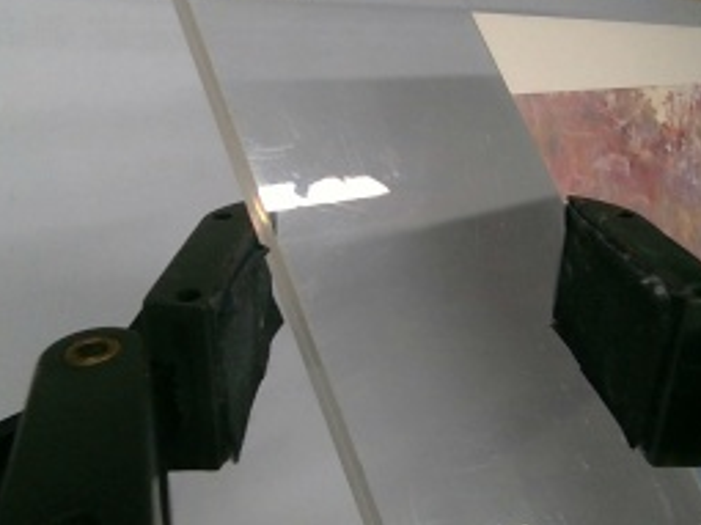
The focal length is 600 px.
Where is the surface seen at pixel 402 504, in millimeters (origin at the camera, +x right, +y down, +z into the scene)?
(14, 63, 158)

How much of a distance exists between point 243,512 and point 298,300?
0.177 ft

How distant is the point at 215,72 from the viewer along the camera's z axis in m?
0.18

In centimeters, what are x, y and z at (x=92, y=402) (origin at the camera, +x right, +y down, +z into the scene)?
(-2.7, 1.5, 6.5)

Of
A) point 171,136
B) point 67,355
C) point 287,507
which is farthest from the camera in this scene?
point 171,136

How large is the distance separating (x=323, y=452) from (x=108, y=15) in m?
0.14

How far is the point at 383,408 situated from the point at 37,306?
0.296ft

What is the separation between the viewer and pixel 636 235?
3.58 inches

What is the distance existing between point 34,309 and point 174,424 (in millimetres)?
74

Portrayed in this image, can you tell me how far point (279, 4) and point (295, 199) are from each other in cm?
7.7

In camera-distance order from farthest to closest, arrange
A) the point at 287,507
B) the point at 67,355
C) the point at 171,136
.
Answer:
the point at 171,136
the point at 287,507
the point at 67,355

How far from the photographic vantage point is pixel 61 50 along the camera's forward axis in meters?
0.16

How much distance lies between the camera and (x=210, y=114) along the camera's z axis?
17.8 cm

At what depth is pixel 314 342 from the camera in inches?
6.46

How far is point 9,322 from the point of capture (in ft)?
0.44

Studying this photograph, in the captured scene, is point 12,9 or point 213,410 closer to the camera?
point 213,410

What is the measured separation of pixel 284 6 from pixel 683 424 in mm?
184

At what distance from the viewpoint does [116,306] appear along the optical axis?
14.5 centimetres

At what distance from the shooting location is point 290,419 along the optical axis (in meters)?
0.15

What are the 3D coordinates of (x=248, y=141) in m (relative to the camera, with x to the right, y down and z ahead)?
(-0.030, -0.036, 0.180)

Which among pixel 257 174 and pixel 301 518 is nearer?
pixel 301 518

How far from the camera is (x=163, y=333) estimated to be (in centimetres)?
7.6

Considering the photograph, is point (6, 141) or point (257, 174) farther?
point (257, 174)
